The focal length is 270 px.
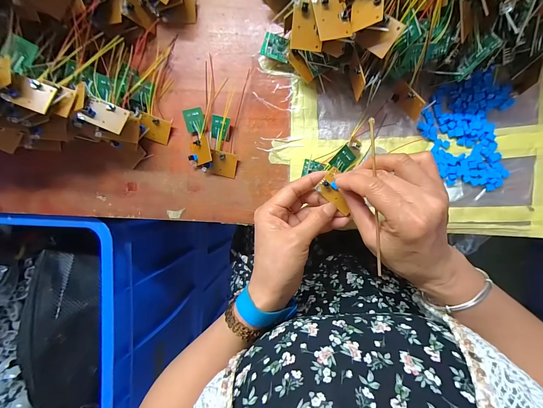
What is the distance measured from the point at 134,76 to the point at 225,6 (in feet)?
0.492

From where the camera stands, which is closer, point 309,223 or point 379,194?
point 379,194

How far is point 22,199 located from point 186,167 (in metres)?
0.262

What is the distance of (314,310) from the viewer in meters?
0.308

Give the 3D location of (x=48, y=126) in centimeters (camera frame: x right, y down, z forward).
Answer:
(-28.3, -9.8, 34.8)

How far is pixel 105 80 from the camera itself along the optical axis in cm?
33.1

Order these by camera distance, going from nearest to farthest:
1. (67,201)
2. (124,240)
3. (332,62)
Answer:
(332,62) → (67,201) → (124,240)

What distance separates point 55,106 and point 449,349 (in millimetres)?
448

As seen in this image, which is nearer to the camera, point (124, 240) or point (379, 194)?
point (379, 194)

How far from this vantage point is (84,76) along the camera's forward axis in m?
0.326

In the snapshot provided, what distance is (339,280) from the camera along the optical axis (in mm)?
355

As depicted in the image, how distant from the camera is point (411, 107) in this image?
292 millimetres

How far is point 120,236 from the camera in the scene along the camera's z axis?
42.2 centimetres

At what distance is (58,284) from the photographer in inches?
18.53

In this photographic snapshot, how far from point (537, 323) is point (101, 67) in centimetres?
56.4

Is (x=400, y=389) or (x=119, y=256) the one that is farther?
(x=119, y=256)

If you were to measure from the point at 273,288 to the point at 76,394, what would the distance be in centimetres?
45.2

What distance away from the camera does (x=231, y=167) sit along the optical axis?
1.133ft

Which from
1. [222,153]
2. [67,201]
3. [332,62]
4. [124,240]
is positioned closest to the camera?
[332,62]

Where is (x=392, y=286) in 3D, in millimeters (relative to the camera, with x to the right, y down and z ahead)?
(159, 107, 346)

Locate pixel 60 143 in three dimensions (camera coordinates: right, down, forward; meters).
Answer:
(-0.296, -0.085, 0.384)

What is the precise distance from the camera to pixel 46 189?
1.307 ft

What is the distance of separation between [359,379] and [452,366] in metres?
0.068
